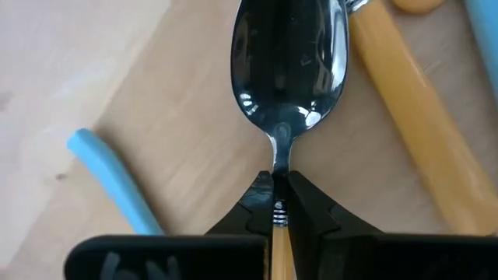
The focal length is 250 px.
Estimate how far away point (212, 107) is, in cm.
11.1
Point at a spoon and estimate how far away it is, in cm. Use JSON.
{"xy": [289, 41], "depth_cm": 8.7}
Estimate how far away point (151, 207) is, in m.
0.129
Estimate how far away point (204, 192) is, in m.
0.121
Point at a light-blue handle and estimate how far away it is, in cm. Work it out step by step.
Pixel: (90, 150)
Endpoints: (107, 192), (129, 175)
Apparent size = √((129 - 107)² + (192 - 175)²) = 28 px
Real size ≈ 1.4 cm
Depth = focal length · real size / apparent size = 250 · 1.4 / 28 = 12.5 cm
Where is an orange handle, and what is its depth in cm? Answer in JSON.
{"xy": [459, 183], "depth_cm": 9.3}
